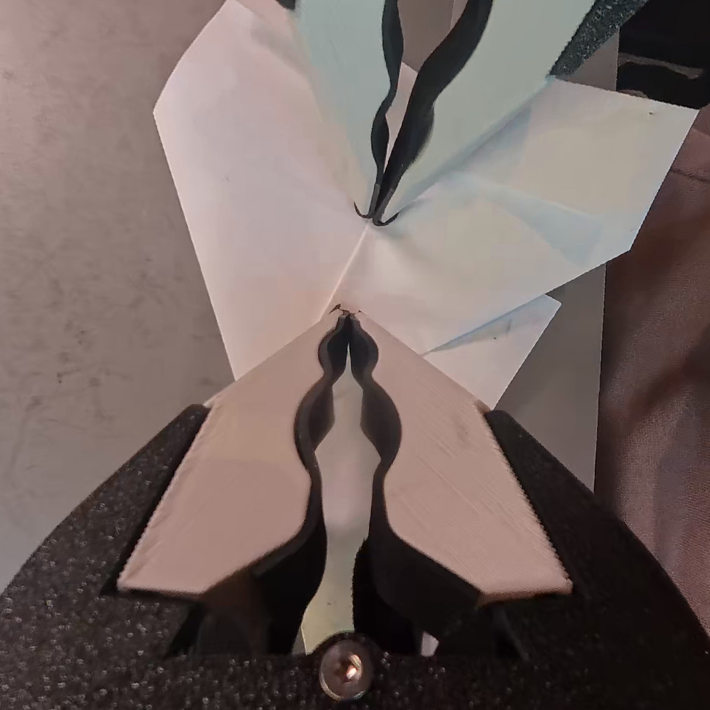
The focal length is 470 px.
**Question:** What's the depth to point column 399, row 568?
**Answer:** approx. 70 millimetres

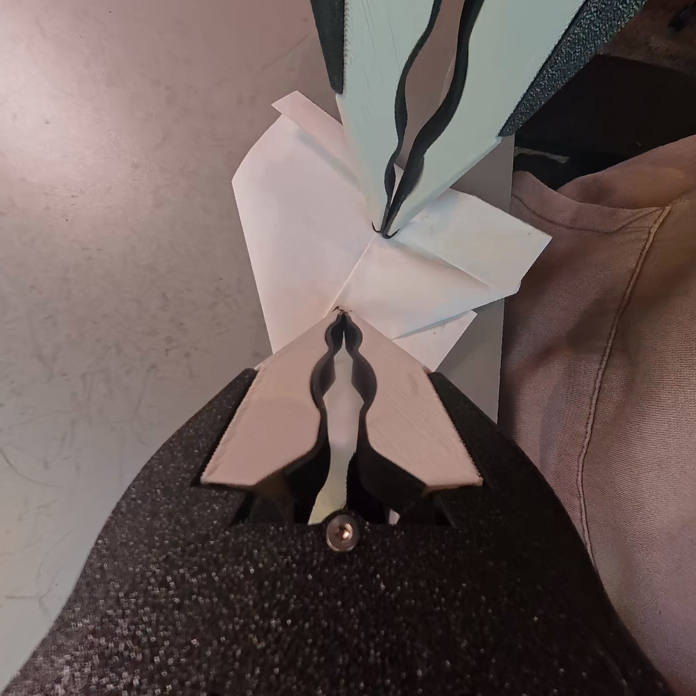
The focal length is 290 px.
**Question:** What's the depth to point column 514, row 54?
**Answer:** approx. 84 millimetres

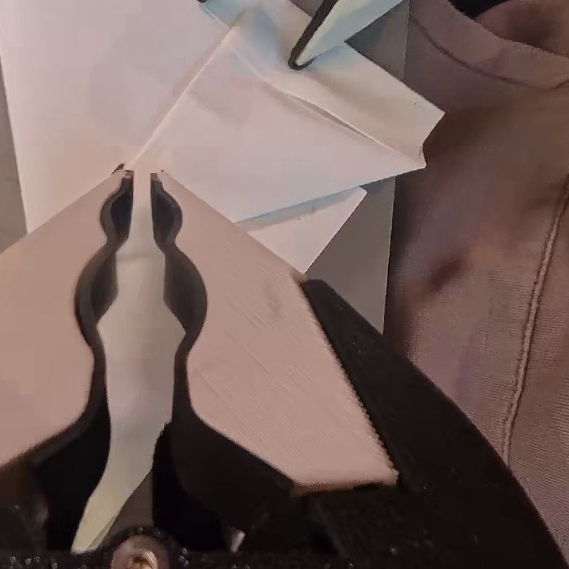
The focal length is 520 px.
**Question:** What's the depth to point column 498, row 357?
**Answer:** approx. 219 millimetres

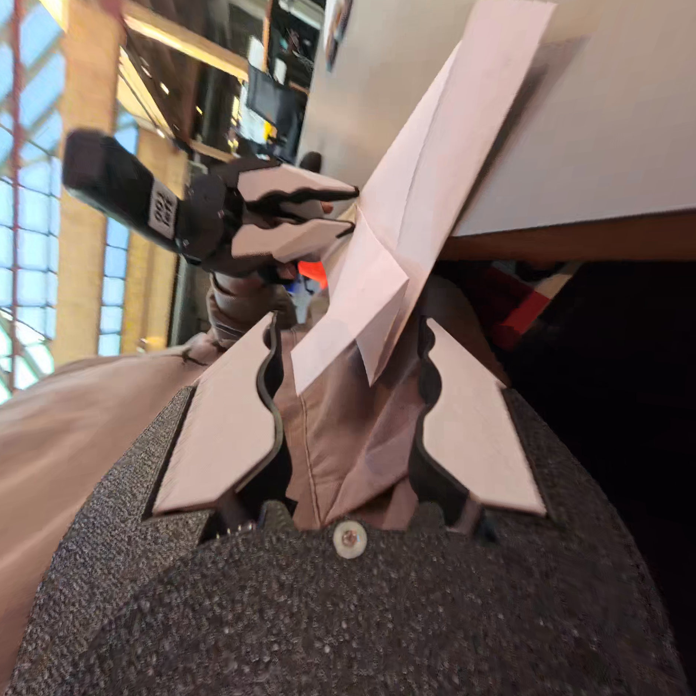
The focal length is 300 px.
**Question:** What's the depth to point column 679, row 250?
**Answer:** approx. 63 millimetres

